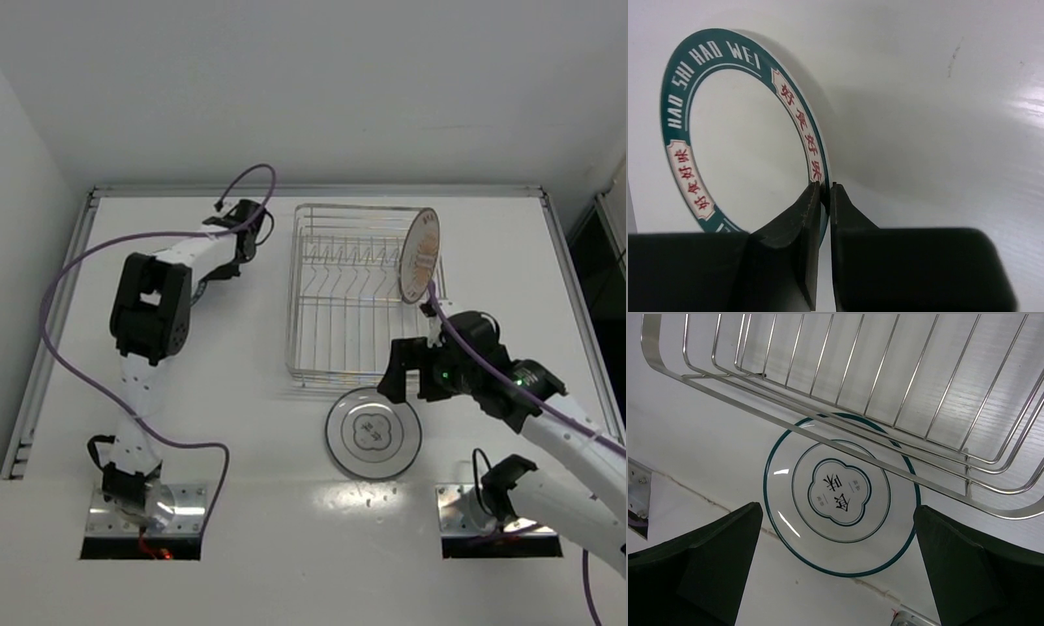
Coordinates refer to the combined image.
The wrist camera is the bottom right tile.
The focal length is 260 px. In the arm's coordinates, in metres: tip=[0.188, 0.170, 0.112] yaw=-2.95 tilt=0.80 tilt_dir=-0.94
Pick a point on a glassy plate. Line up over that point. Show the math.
Glassy plate: pixel (839, 502)
Where the gripper would land: (884, 478)
Gap right in the image ≈ -0.050 m
Gap up in the image ≈ -0.031 m
Image right, in the arm's axes = (cos(yaw), sin(yaw)) = (cos(-2.95), sin(-2.95)) = (-0.982, -0.190)
Image up, in the arm's axes = (-sin(yaw), cos(yaw)) = (0.190, -0.982)
Move = gap right * image right + gap up * image up = -0.050 * (-0.982, -0.190) + (-0.031) * (0.190, -0.982) = (0.043, 0.040) m
New position = tip + move = (0.188, 0.170) + (0.043, 0.040) = (0.231, 0.210) m
Distance to move = sqrt(0.043^2 + 0.040^2) = 0.059 m
Lined up already (within 0.02 m)? 0.059 >= 0.02, so no
